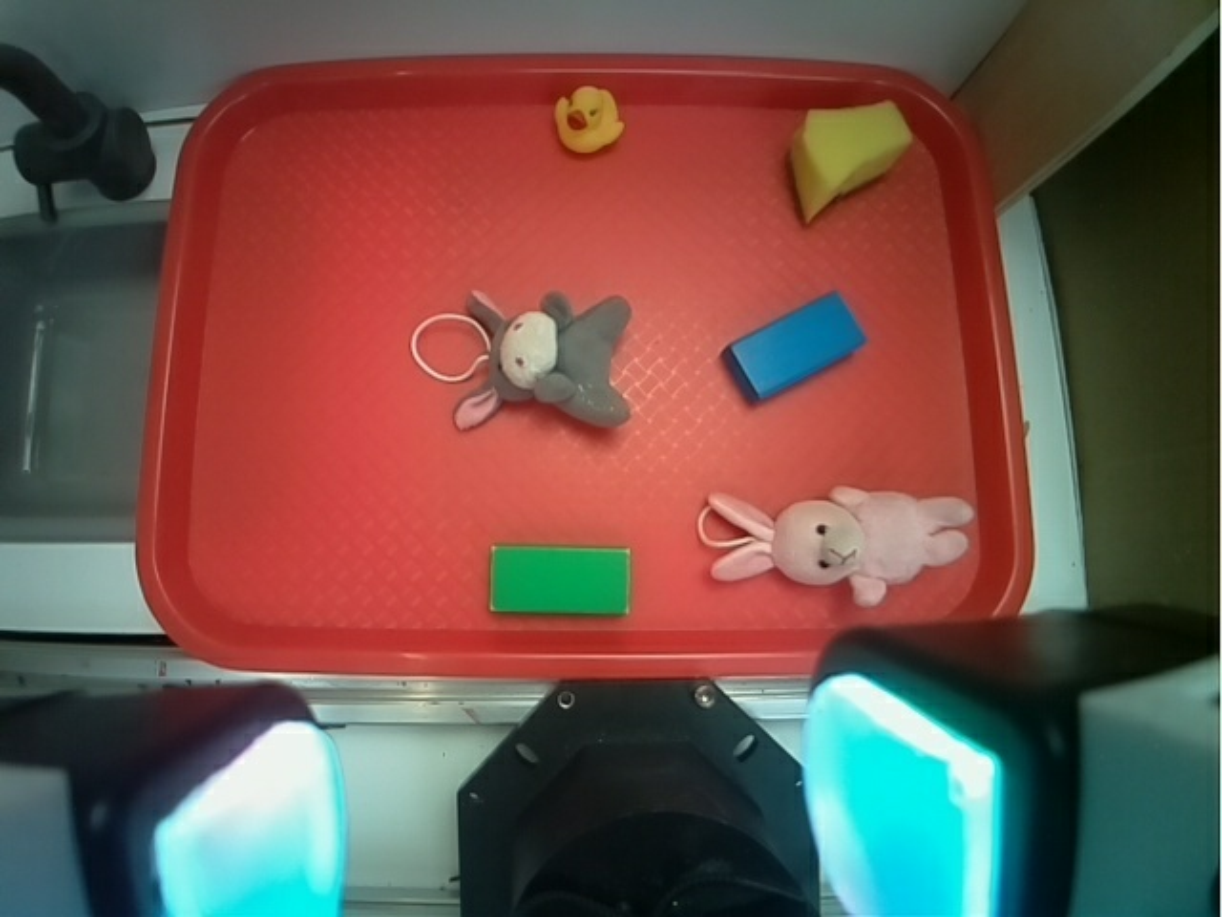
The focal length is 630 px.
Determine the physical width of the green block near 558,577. A gripper closing on the green block near 558,577 needs an opening of about 0.030 metres.
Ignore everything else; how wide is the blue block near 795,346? From the image, the width of the blue block near 795,346 is estimated at 0.031 metres.
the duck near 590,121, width The duck near 590,121 is approximately 0.033 metres in width.
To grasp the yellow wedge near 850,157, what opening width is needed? The yellow wedge near 850,157 has a width of 0.043 metres.
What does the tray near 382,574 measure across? The span of the tray near 382,574 from edge to edge is 0.402 metres.
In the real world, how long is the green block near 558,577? At its longest, the green block near 558,577 measures roughly 0.060 metres.
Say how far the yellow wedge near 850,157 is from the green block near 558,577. The yellow wedge near 850,157 and the green block near 558,577 sit about 0.240 metres from each other.
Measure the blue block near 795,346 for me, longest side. The span of the blue block near 795,346 along its longest direction is 0.064 metres.
